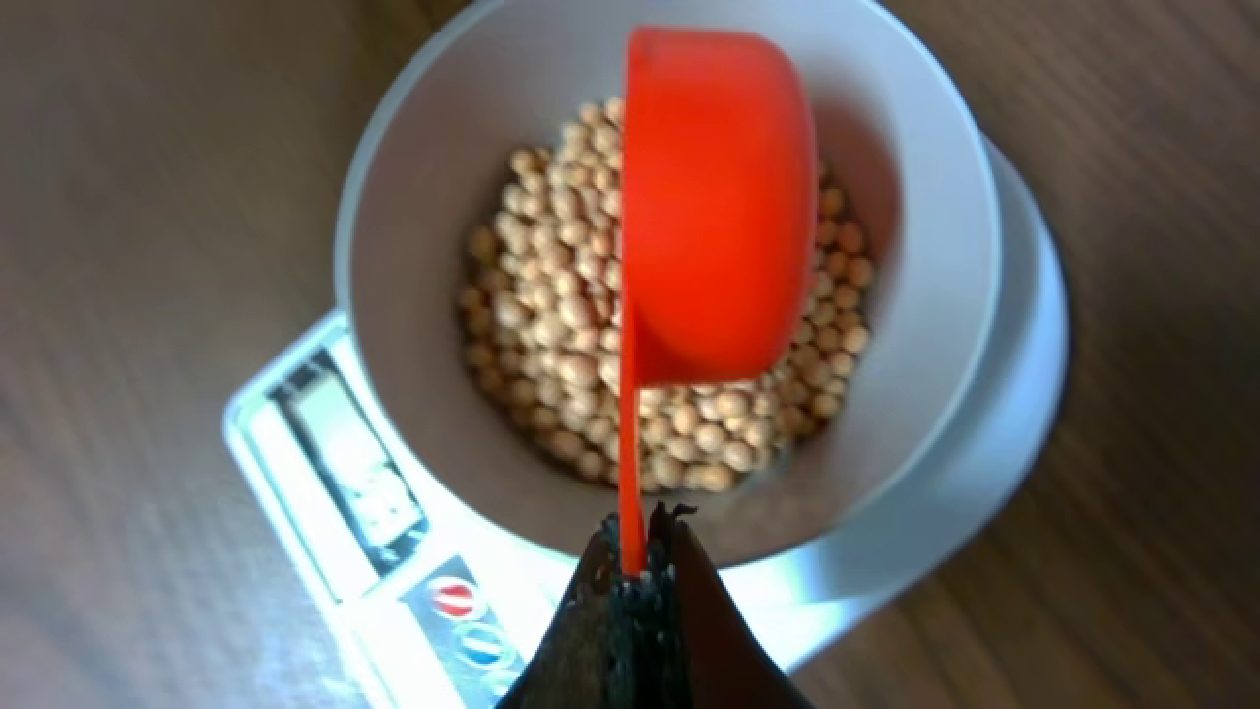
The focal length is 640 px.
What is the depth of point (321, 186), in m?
0.221
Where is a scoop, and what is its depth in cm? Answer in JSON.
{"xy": [719, 178], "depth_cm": 8.9}
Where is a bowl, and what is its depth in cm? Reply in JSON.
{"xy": [522, 60], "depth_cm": 13.8}
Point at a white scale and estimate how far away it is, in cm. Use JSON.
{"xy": [436, 589], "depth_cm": 17.6}
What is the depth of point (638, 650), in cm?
6.6
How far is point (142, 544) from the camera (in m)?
0.208
